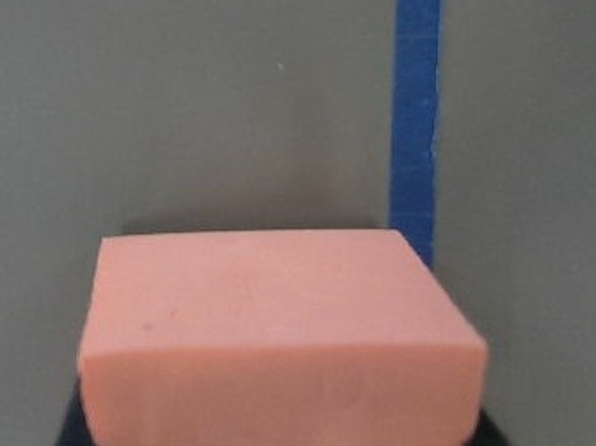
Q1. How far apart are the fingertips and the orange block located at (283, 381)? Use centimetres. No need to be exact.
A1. My estimate: 5 centimetres.

